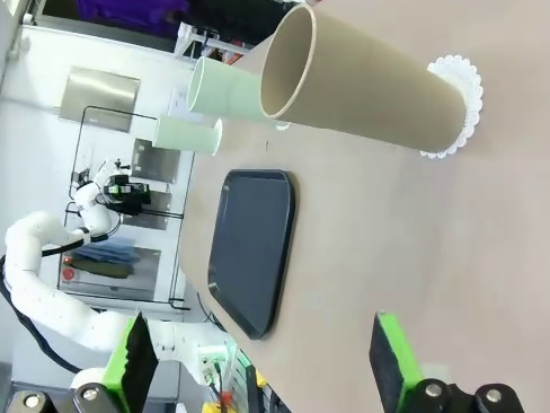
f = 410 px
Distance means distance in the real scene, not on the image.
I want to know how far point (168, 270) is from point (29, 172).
1.86 metres
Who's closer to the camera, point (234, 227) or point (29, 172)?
point (234, 227)
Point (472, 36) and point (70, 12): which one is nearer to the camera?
point (472, 36)
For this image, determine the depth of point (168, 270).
4.37 metres
